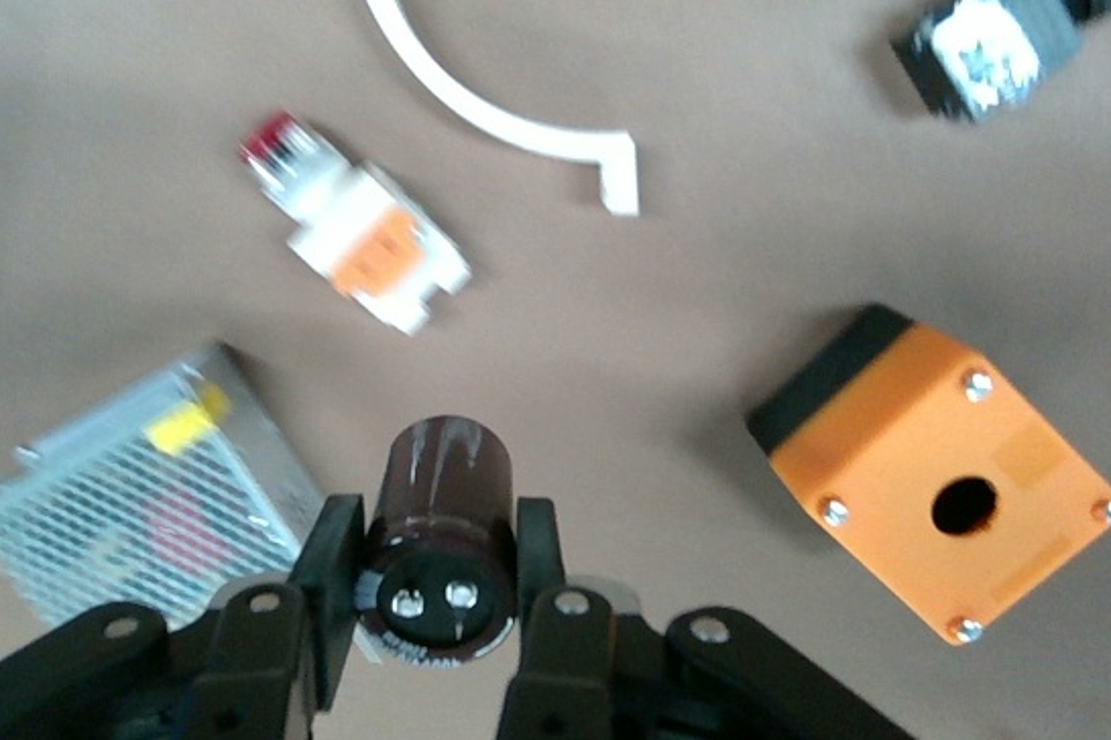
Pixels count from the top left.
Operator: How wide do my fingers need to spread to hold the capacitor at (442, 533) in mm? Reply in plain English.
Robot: Side to side, the width of the capacitor at (442, 533) is about 27 mm.
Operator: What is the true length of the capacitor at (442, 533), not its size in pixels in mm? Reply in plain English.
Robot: At its longest, the capacitor at (442, 533) measures roughly 51 mm.
